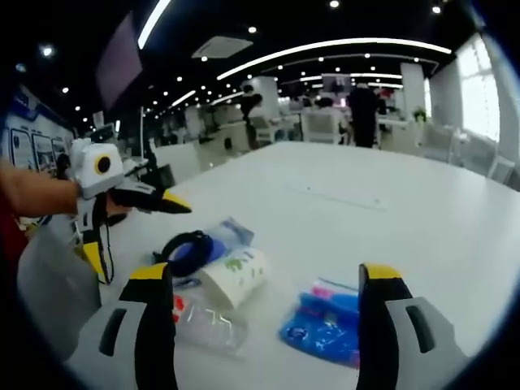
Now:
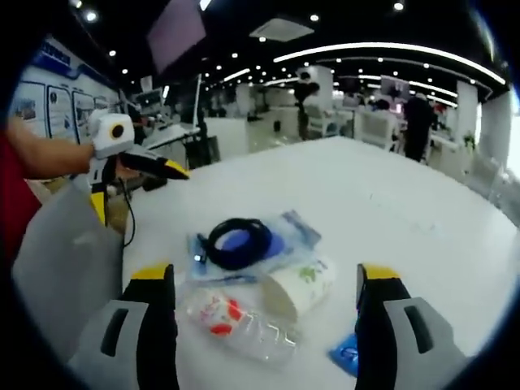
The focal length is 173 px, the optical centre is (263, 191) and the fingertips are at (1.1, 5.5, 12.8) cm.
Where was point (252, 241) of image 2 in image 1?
[196, 249]
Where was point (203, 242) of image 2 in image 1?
[157, 257]
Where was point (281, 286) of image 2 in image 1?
[212, 279]
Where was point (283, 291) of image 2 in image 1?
[215, 282]
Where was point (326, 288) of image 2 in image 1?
[256, 274]
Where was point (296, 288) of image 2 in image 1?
[225, 278]
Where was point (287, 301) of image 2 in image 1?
[219, 290]
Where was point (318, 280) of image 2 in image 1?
[245, 268]
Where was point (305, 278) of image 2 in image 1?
[231, 268]
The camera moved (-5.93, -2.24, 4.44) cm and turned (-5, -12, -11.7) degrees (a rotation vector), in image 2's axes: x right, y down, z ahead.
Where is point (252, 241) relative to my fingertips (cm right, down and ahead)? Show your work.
Same point in image 1: (196, 249)
Lens distortion: too large to triangulate
Depth by eye: about 27.9 cm
Right of the camera: about -1.9 cm
Down from the camera: about 8.3 cm
Offset = (right, down, depth) - fingertips = (-1.9, 8.3, 27.9) - (1.1, 5.5, 12.8) = (-3.0, 2.8, 15.1) cm
Would closing now pinch that exact spot? no
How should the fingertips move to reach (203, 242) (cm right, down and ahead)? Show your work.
Same point in image 1: (157, 257)
Lens distortion: too large to triangulate
Depth by eye: about 27.4 cm
Right of the camera: about -10.3 cm
Down from the camera: about 8.7 cm
Offset = (right, down, depth) - fingertips = (-10.3, 8.7, 27.4) - (1.1, 5.5, 12.8) = (-11.4, 3.2, 14.6) cm
Would closing now pinch that exact spot? no
